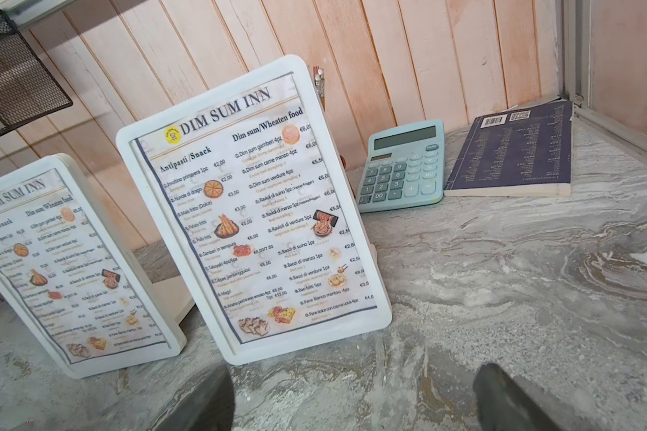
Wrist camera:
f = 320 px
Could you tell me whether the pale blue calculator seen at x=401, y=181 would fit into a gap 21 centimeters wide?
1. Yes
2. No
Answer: 1
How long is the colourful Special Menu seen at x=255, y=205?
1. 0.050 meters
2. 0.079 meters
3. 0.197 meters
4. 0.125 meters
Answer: 3
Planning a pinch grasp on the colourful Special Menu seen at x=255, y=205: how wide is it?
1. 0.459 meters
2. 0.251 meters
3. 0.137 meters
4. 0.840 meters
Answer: 3
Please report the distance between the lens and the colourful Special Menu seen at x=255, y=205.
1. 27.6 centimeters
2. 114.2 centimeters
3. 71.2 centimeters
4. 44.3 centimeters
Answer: 1
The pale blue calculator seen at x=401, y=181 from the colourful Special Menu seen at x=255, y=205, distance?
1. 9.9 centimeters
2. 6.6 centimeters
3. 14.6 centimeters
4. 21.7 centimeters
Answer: 4
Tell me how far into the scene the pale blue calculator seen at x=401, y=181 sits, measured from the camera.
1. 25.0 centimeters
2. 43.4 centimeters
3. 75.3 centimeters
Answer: 2
